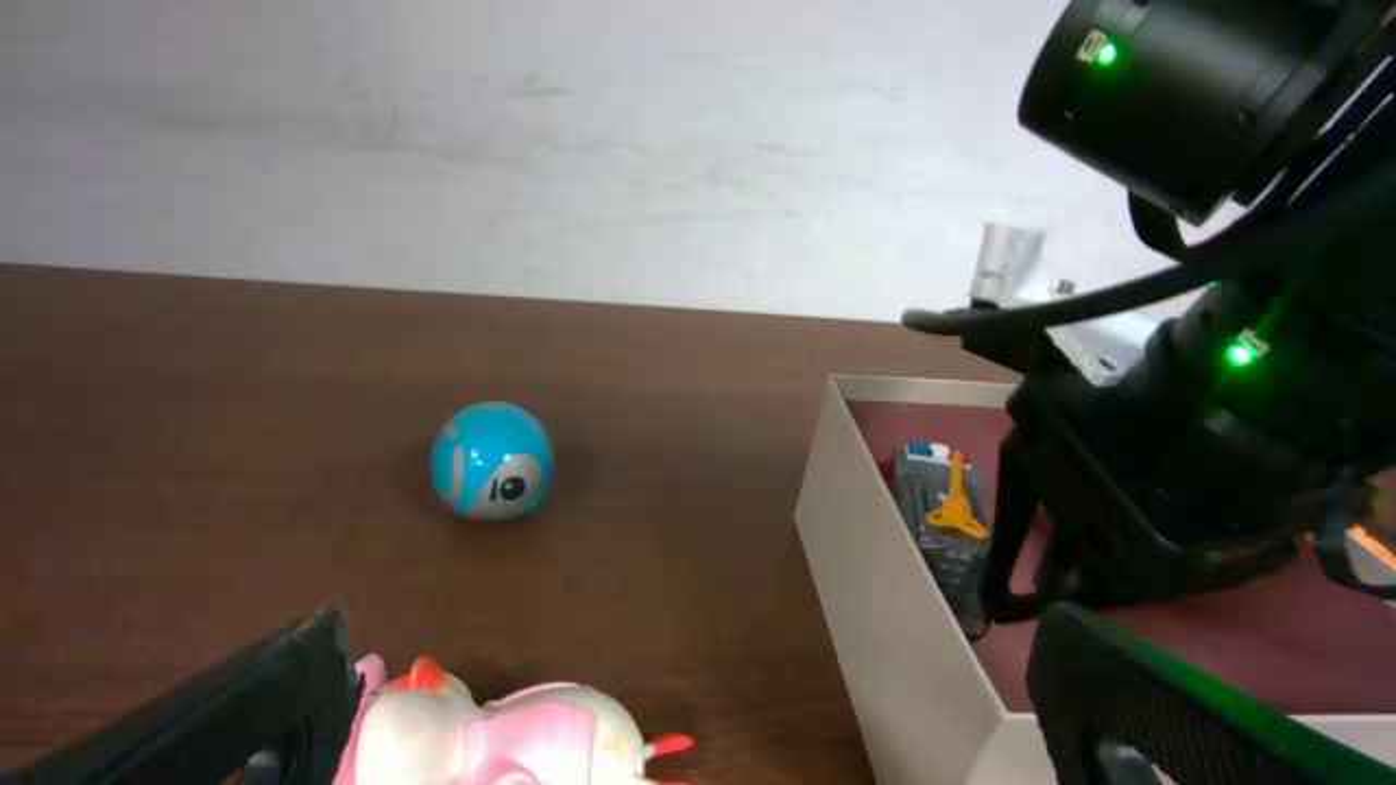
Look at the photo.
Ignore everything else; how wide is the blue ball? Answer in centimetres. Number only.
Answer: 5.8
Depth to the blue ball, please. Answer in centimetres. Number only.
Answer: 33.2
